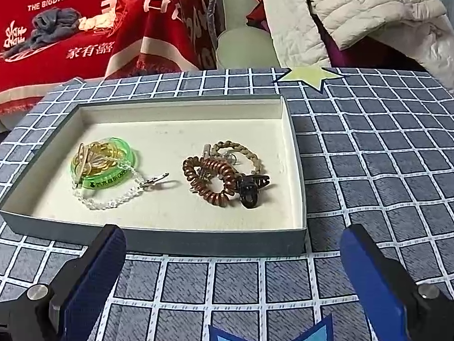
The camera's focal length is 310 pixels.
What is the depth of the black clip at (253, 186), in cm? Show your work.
Physical size ≈ 3.0 cm
Endpoints: (253, 174), (253, 207)
Size in pixels = 207 - 174 = 33 px
Distance = focal length * physical size / size in pixels = 310 * 3.0 / 33 = 28.2 cm
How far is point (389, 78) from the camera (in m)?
0.492
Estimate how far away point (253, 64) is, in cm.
72.2
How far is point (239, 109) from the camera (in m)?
0.391
